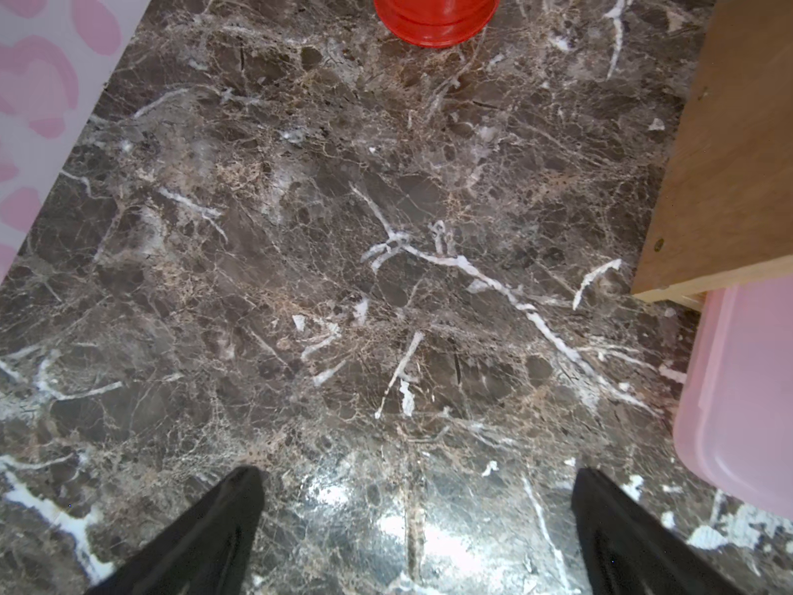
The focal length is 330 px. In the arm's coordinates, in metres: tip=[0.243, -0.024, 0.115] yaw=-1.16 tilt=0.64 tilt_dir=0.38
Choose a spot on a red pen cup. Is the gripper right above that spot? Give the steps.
Red pen cup: at (430, 23)
Spot straight below the gripper: (411, 418)
Gap right in the image ≈ 0.012 m
Gap up in the image ≈ 0.234 m
Image right, in the arm's axes = (cos(yaw), sin(yaw)) = (cos(-1.16), sin(-1.16)) = (0.399, -0.917)
Image up, in the arm's axes = (-sin(yaw), cos(yaw)) = (0.917, 0.399)
Move = gap right × image right + gap up × image up = 0.012 × (0.399, -0.917) + 0.234 × (0.917, 0.399) = (0.219, 0.082) m
New position = tip + move = (0.243, -0.024) + (0.219, 0.082) = (0.462, 0.058) m
Length of the move = √(0.219² + 0.082²) = 0.234 m
Lined up (within 0.02 m)? 0.234 ≥ 0.02, so no
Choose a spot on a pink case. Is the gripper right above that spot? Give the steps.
Pink case: at (787, 360)
Spot straight below the gripper: (411, 418)
Gap right in the image ≈ 0.203 m
Gap up in the image ≈ 0.033 m
Image right, in the arm's axes = (cos(yaw), sin(yaw)) = (cos(-1.16), sin(-1.16)) = (0.399, -0.917)
Image up, in the arm's axes = (-sin(yaw), cos(yaw)) = (0.917, 0.399)
Move = gap right × image right + gap up × image up = 0.203 × (0.399, -0.917) + 0.033 × (0.917, 0.399) = (0.111, -0.173) m
New position = tip + move = (0.243, -0.024) + (0.111, -0.173) = (0.354, -0.197) m
Length of the move = √(0.111² + (-0.173)²) = 0.206 m
Lined up (within 0.02 m)? 0.206 ≥ 0.02, so no
